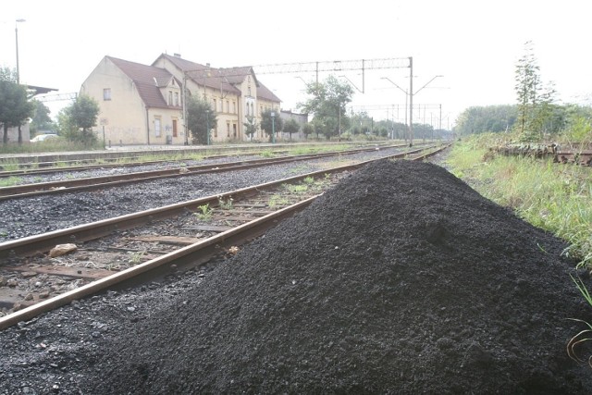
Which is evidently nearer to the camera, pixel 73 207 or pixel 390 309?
pixel 390 309

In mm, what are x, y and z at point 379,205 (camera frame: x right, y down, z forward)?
(633, 63, 3439)

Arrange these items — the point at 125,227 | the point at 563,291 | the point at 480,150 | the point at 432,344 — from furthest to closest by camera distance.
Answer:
1. the point at 480,150
2. the point at 125,227
3. the point at 563,291
4. the point at 432,344

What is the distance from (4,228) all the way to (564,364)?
6674 millimetres

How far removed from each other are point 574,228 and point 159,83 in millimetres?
55288

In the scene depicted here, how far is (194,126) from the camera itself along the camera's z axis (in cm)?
4622

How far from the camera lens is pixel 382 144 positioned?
44469mm

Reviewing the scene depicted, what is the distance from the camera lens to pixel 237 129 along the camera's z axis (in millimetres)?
66875

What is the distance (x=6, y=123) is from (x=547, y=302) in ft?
106

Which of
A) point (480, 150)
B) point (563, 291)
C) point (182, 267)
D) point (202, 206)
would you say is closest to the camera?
point (563, 291)

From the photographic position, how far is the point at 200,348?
2346mm

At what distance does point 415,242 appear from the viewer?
2.78 m

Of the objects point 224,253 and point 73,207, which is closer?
point 224,253

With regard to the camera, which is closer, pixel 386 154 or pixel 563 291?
pixel 563 291

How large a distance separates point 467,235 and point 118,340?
2339 millimetres

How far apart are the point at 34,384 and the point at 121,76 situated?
2077 inches

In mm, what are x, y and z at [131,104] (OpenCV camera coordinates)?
(-18006, -10246, 49906)

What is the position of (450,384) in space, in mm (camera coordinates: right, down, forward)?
(634, 769, 1873)

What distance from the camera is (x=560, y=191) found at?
6453 mm

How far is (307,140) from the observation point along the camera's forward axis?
225 ft

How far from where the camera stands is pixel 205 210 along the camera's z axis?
7012 mm

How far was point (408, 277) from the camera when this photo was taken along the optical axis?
248cm

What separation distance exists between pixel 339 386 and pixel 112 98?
54.8 meters
